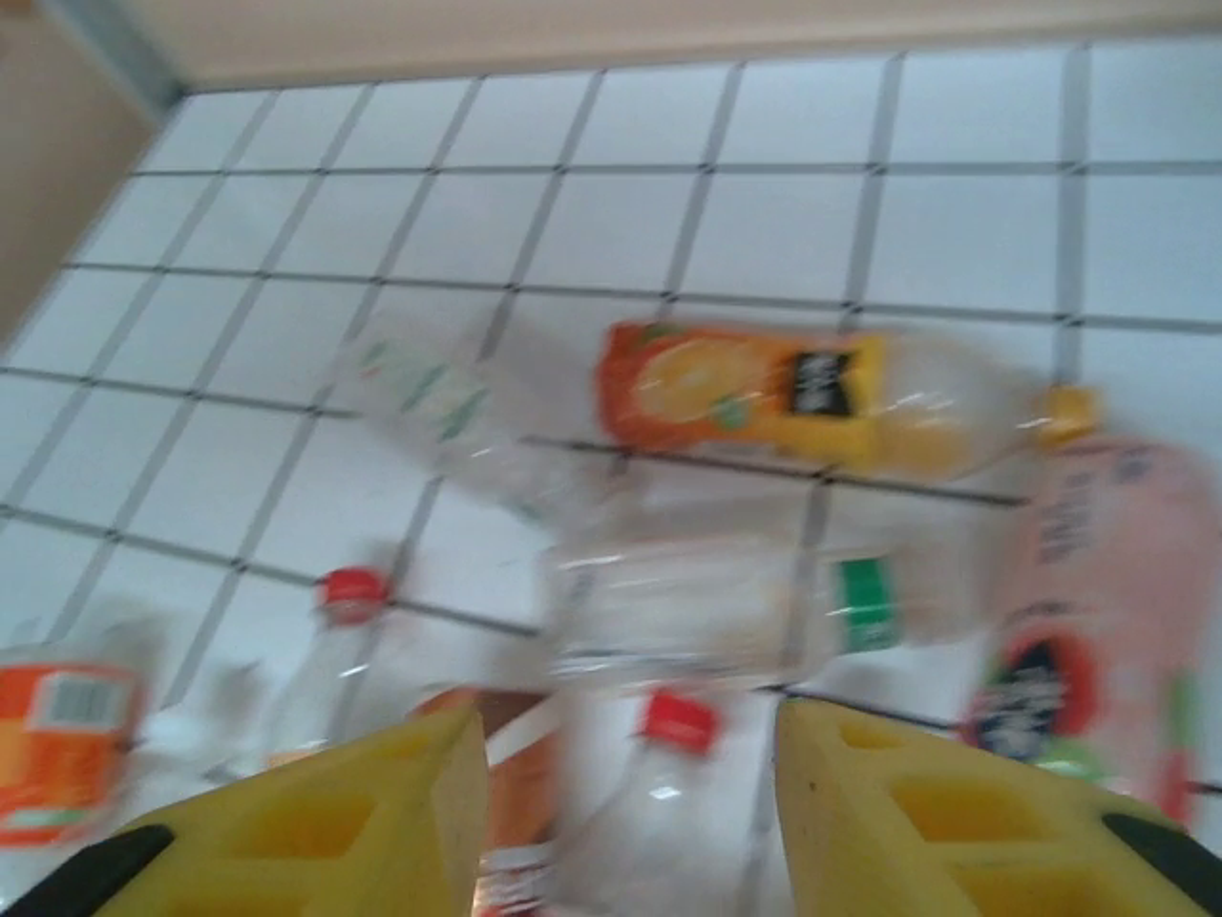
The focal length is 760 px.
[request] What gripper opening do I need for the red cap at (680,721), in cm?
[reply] 1.7 centimeters
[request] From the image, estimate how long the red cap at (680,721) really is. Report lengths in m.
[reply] 0.026 meters
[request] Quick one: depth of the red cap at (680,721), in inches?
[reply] 11.0 inches
